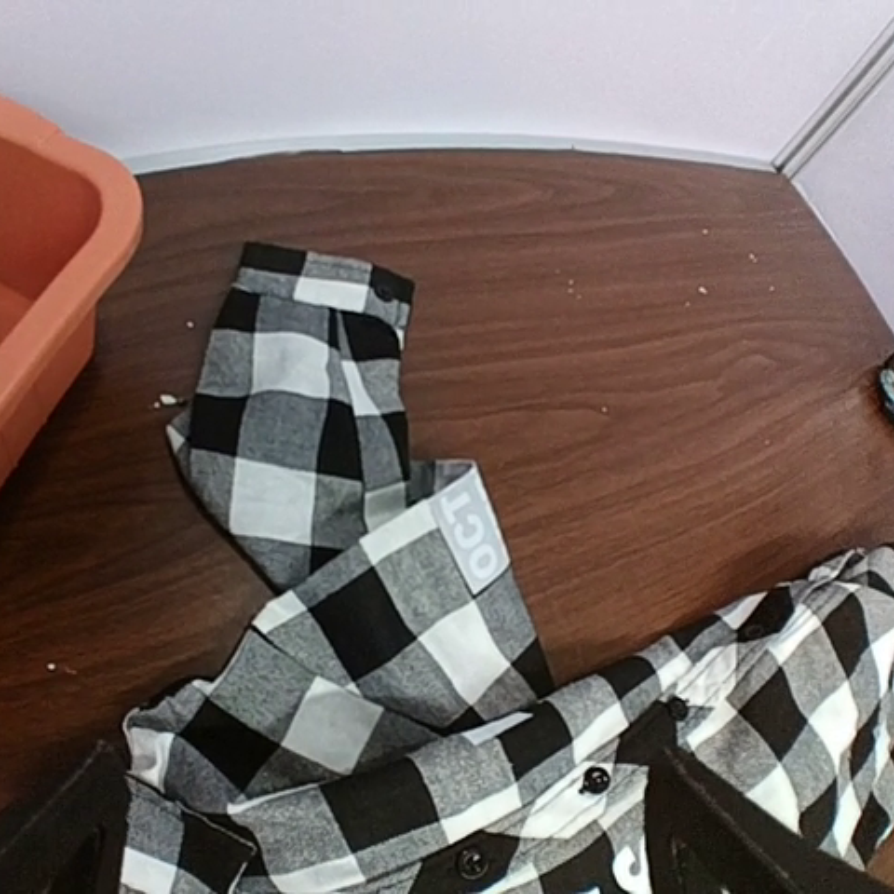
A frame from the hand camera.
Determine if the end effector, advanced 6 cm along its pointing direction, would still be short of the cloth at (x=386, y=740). Yes.
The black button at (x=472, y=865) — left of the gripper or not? No.
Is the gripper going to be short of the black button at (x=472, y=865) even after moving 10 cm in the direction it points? No.
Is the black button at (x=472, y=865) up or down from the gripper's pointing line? Down.
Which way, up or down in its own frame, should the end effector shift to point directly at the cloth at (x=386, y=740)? Down.
